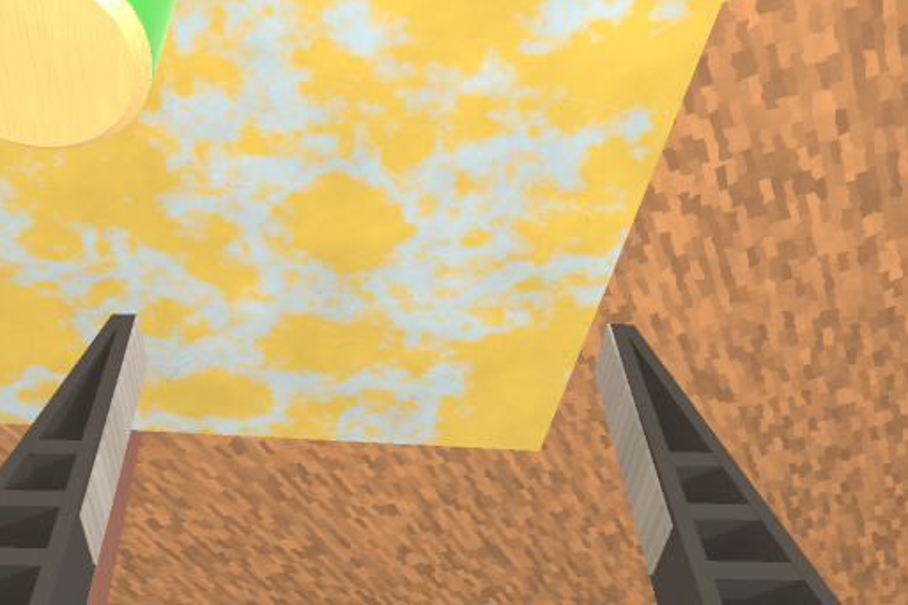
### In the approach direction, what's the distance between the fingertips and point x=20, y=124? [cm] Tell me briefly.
10 centimetres along the approach axis.

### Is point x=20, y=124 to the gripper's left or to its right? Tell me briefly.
Left, I think.

